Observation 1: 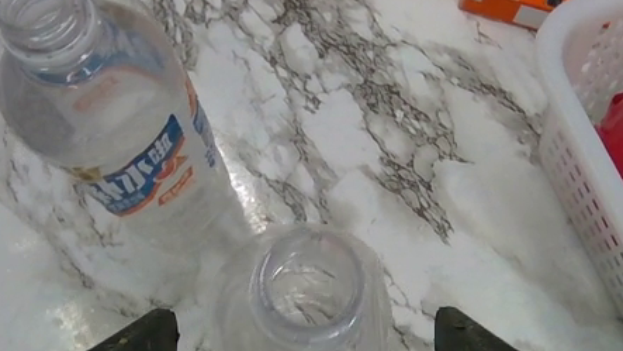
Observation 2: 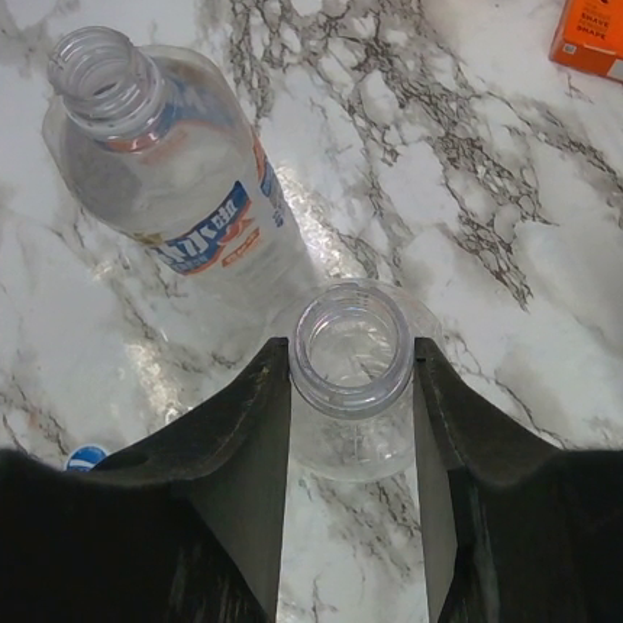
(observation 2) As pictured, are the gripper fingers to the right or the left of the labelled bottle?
right
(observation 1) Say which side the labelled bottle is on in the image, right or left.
left
